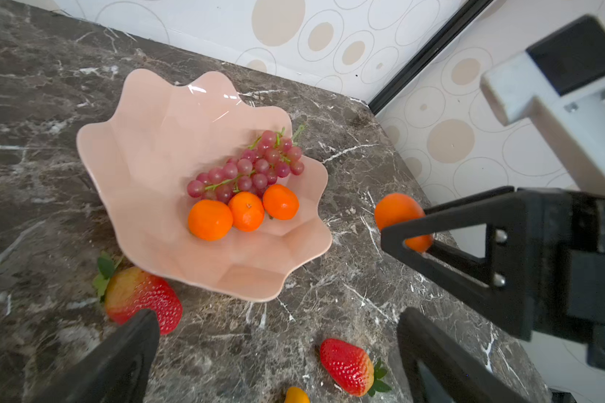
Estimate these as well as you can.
How far apart are the jaw tips and the pale pink fruit bowl at (x=156, y=146)?
Answer: 23 cm.
How deep is the strawberry at (x=141, y=298) relative to the fingertips, in the gripper's pointing direction?
Answer: 7 cm.
To center the gripper on the strawberry at (x=141, y=298), go left or right?
Answer: Left.
